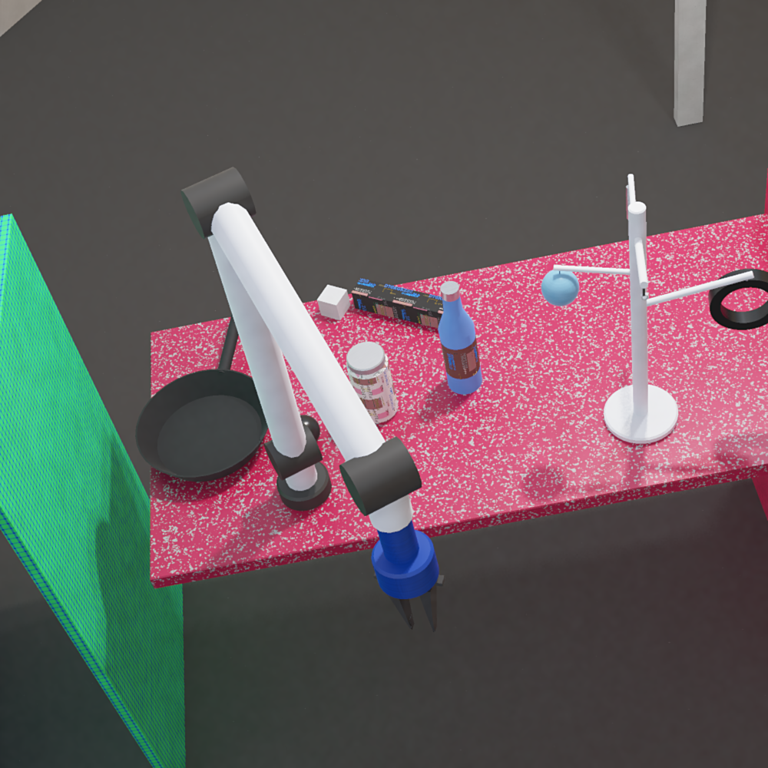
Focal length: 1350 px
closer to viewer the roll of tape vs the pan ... The roll of tape.
